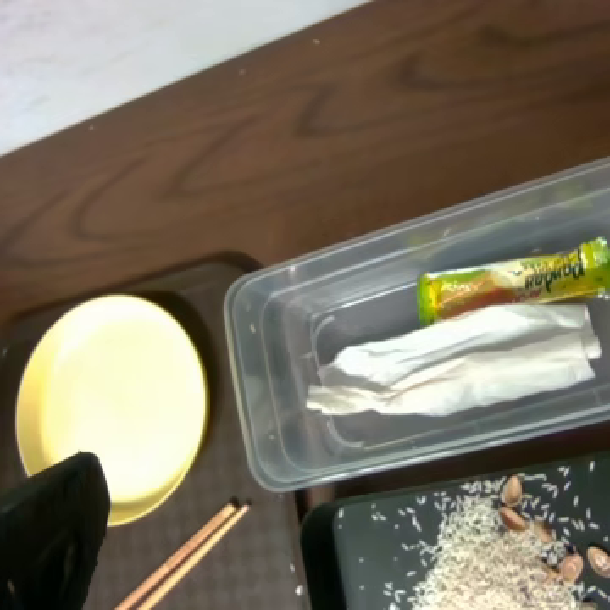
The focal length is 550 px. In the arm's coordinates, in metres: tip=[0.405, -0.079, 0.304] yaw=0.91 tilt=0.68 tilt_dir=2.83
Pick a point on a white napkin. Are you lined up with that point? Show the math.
White napkin: pixel (505, 353)
Going straight down, the gripper lands at: (488, 438)
Offset right in the image ~ 0.015 m
Offset up in the image ~ 0.054 m
Image right, in the arm's axes = (cos(yaw), sin(yaw)) = (cos(0.91), sin(0.91)) = (0.614, 0.790)
Image up, in the arm's axes = (-sin(yaw), cos(yaw)) = (-0.790, 0.614)
Move = offset right * image right + offset up * image up = 0.015 * (0.614, 0.790) + 0.054 * (-0.790, 0.614) = (-0.033, 0.045) m
New position = tip + move = (0.405, -0.079) + (-0.033, 0.045) = (0.372, -0.034) m
Length of the move = sqrt((-0.033)**2 + 0.045**2) = 0.056 m
Lined up (within 0.02 m)? 0.056 >= 0.02, so no
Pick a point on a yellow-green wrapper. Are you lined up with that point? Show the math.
Yellow-green wrapper: pixel (573, 273)
Going straight down, the gripper lands at: (488, 438)
Offset right in the image ~ 0.060 m
Offset up in the image ~ 0.107 m
Image right, in the arm's axes = (cos(yaw), sin(yaw)) = (cos(0.91), sin(0.91)) = (0.614, 0.790)
Image up, in the arm's axes = (-sin(yaw), cos(yaw)) = (-0.790, 0.614)
Move = offset right * image right + offset up * image up = 0.060 * (0.614, 0.790) + 0.107 * (-0.790, 0.614) = (-0.048, 0.113) m
New position = tip + move = (0.405, -0.079) + (-0.048, 0.113) = (0.357, 0.034) m
Length of the move = sqrt((-0.048)**2 + 0.113**2) = 0.123 m
Lined up (within 0.02 m)? 0.123 >= 0.02, so no
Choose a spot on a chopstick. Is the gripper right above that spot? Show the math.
Chopstick: pixel (212, 527)
Going straight down, the gripper lands at: (488, 438)
Offset right in the image ~ -0.214 m
Offset up in the image ~ -0.072 m
Image right, in the arm's axes = (cos(yaw), sin(yaw)) = (cos(0.91), sin(0.91)) = (0.614, 0.790)
Image up, in the arm's axes = (-sin(yaw), cos(yaw)) = (-0.790, 0.614)
Move = offset right * image right + offset up * image up = -0.214 * (0.614, 0.790) + (-0.072) * (-0.790, 0.614) = (-0.075, -0.213) m
New position = tip + move = (0.405, -0.079) + (-0.075, -0.213) = (0.330, -0.292) m
Length of the move = sqrt((-0.075)**2 + (-0.213)**2) = 0.226 m
Lined up (within 0.02 m)? 0.226 >= 0.02, so no
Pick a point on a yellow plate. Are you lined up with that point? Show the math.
Yellow plate: pixel (114, 383)
Going straight down, the gripper lands at: (488, 438)
Offset right in the image ~ -0.316 m
Offset up in the image ~ 0.040 m
Image right, in the arm's axes = (cos(yaw), sin(yaw)) = (cos(0.91), sin(0.91)) = (0.614, 0.790)
Image up, in the arm's axes = (-sin(yaw), cos(yaw)) = (-0.790, 0.614)
Move = offset right * image right + offset up * image up = -0.316 * (0.614, 0.790) + 0.040 * (-0.790, 0.614) = (-0.226, -0.225) m
New position = tip + move = (0.405, -0.079) + (-0.226, -0.225) = (0.179, -0.304) m
Length of the move = sqrt((-0.226)**2 + (-0.225)**2) = 0.319 m
Lined up (within 0.02 m)? 0.319 >= 0.02, so no
